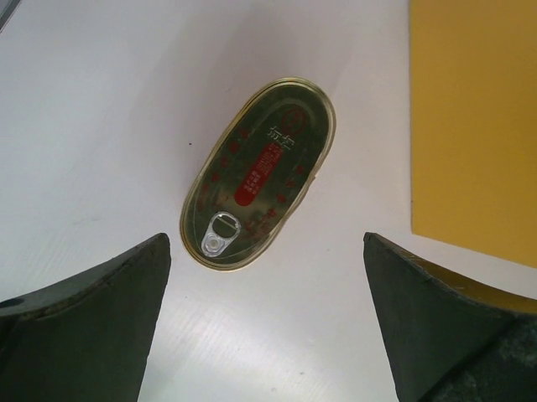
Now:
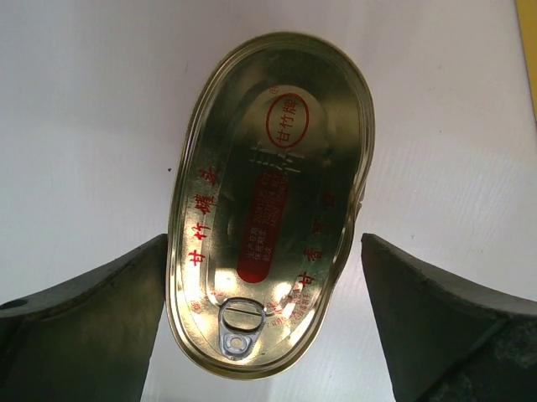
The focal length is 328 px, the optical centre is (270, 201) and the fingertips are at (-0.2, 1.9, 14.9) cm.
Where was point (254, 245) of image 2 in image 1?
[250, 182]
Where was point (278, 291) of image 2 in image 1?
[252, 216]
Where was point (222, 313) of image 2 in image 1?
[213, 220]
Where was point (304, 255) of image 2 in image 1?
[276, 197]
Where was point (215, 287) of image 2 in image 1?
[217, 200]
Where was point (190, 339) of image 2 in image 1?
[187, 231]
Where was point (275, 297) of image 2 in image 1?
[249, 219]
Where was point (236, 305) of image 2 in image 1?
[224, 217]
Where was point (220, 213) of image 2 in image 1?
[240, 156]
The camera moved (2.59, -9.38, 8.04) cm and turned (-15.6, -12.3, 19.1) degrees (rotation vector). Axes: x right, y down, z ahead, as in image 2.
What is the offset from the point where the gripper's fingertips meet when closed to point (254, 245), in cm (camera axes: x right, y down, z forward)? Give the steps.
Match in image 1: (250, 182)
Lens distortion: small
Corrected for the turn = (250, 182) rotated by (15.6, 12.3, -19.1) degrees = (300, 86)
Parallax in y = 86 − 245 = -159 px
Pixels from centre = 86 − 201 = -115 px
Depth = (focal length × move down − pixels from centre × move ahead) / parallax = (328 × (-9.38) − (-115) × 8.04) / (-159) = (-3076.64 − (-924.6)) / (-159) = -2152.04 / (-159) = 13.5 cm
Right of the camera = (x − centre x) × depth / focal length = (254 − 270) × 13.5 / 328 = -0.7 cm
Down from the camera = (y − centre y) × depth / focal length = (245 − 201) × 13.5 / 328 = 1.8 cm
Offset = (right, down, depth) − fingertips = (-0.7, 1.8, 13.5) − (-0.2, 1.9, 14.9) = (-0.5, -0.1, -1.4) cm
Between the fingers? maybe
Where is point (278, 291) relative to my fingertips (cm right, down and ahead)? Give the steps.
Match in image 1: (252, 216)
Lens distortion: small
Corrected for the turn = (252, 216) rotated by (15.6, 12.3, -19.1) degrees = (313, 120)
Parallax in y = 120 − 291 = -171 px
Pixels from centre = 120 − 201 = -81 px
Depth = (focal length × move down − pixels from centre × move ahead) / parallax = (328 × (-9.38) − (-81) × 8.04) / (-171) = (-3076.64 − (-651.24)) / (-171) = -2425.4 / (-171) = 14.2 cm
Right of the camera = (x − centre x) × depth / focal length = (278 − 270) × 14.2 / 328 = 0.3 cm
Down from the camera = (y − centre y) × depth / focal length = (291 − 201) × 14.2 / 328 = 3.9 cm
Offset = (right, down, depth) − fingertips = (0.3, 3.9, 14.2) − (-0.2, 1.9, 14.9) = (0.5, 2.0, -0.7) cm
Between the fingers? yes
